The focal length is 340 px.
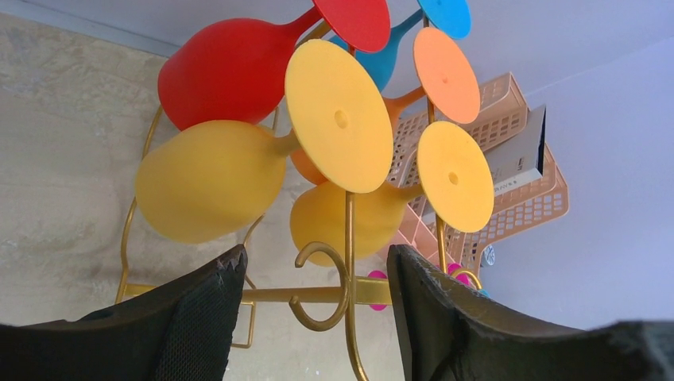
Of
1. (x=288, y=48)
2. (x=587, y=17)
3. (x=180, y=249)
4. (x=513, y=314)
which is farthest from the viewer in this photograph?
(x=587, y=17)

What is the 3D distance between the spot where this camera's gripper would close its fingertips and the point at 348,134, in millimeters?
58

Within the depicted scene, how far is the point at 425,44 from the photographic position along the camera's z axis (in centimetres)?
23.6

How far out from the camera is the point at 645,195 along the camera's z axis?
74.8 cm

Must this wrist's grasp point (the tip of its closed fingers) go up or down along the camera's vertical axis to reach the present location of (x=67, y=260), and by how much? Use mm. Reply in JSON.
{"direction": "down", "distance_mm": 42}

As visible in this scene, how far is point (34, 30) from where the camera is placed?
0.362 metres

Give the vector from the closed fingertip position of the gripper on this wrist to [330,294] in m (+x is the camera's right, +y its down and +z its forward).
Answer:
(0.000, 0.038, 0.066)

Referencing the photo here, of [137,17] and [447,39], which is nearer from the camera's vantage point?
[447,39]

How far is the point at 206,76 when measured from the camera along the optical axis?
23.8 centimetres

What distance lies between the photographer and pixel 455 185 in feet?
0.719

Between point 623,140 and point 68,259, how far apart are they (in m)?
1.037

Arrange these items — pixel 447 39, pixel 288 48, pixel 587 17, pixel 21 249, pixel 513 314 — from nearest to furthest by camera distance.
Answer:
pixel 513 314 < pixel 288 48 < pixel 447 39 < pixel 21 249 < pixel 587 17

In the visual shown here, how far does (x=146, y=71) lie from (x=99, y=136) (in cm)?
10.8

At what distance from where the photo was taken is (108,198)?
375 mm

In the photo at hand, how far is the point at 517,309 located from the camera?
940 millimetres

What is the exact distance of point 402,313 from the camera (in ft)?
0.438

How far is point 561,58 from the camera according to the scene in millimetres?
730

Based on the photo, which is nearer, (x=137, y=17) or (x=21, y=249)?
(x=21, y=249)

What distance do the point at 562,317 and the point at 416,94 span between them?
0.878 m

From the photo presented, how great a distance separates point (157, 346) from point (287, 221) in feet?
1.539

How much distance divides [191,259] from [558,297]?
88.5 cm

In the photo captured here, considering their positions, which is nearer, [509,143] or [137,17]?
[137,17]

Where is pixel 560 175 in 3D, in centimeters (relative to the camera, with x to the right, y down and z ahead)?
(48.5, -4.0, 75.1)

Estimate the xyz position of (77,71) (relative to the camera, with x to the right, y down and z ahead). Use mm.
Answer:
(-298, -139, 381)

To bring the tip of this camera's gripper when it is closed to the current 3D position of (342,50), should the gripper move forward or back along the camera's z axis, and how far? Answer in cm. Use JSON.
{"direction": "forward", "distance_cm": 2.3}

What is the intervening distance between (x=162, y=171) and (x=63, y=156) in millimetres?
228

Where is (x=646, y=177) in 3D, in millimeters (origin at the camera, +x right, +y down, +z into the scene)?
(674, -36, 747)
